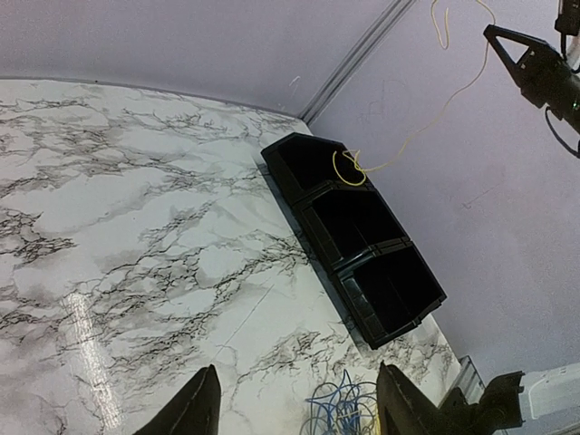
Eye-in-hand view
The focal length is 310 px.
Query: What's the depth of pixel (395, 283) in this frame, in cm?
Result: Estimated at 53.1cm.
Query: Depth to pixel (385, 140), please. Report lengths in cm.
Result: Maybe 67.6cm.
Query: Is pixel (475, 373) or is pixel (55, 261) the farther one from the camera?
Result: Pixel (475, 373) is farther.
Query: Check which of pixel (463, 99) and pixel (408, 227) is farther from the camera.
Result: Pixel (408, 227), by depth.
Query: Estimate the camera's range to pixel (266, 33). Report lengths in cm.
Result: It's about 54.1cm away.
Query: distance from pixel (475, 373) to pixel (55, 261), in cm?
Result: About 75.6cm, straight-line.
